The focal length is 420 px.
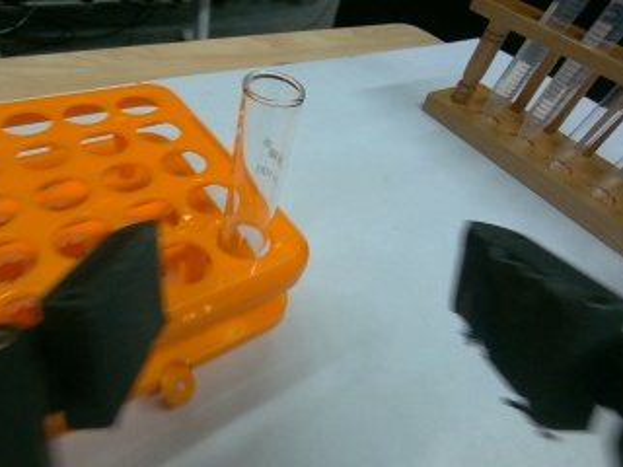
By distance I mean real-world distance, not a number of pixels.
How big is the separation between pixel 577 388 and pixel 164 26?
204.8 centimetres

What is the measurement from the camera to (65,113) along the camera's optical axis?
0.546 feet

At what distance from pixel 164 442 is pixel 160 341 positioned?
38mm

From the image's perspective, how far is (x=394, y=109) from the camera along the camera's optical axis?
0.335 m

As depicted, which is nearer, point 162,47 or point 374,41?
point 162,47

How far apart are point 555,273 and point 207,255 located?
9.4cm

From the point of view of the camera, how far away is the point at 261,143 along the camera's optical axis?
112mm

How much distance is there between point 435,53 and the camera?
440mm

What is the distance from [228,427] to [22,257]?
8.6 centimetres

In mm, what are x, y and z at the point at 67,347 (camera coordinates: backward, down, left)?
(-62, 18, 38)

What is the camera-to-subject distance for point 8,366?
54mm

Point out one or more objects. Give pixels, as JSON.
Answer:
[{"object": "glass tube", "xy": [265, 154]}]

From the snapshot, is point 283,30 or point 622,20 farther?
point 283,30

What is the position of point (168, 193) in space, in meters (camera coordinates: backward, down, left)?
(-0.147, -0.014, 0.051)

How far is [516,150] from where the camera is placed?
0.301 meters

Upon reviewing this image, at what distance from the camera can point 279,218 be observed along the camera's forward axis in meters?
0.151

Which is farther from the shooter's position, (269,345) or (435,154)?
(435,154)

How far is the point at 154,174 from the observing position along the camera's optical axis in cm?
15.2
